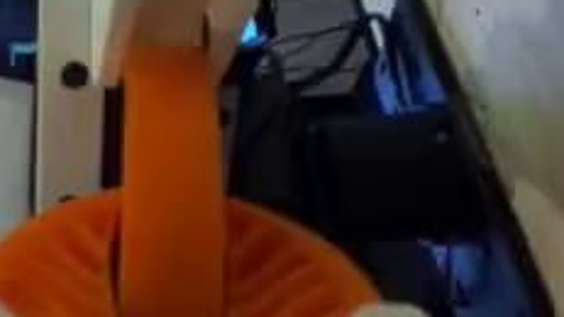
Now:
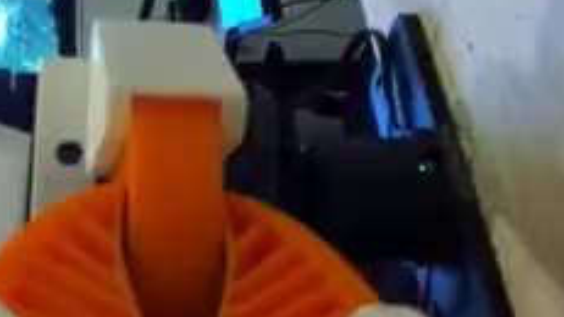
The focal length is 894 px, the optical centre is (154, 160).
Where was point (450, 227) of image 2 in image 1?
[468, 200]
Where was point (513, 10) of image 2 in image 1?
out of view
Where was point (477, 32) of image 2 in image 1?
out of view
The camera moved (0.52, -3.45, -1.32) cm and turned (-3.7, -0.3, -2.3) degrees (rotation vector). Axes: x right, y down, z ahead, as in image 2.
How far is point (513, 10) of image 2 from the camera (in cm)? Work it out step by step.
Same point in image 1: out of view, so can't triangulate
Estimated depth ~ 36.2 cm
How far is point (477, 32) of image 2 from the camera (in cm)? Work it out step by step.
Same point in image 1: out of view, so can't triangulate
Estimated depth ~ 39.8 cm
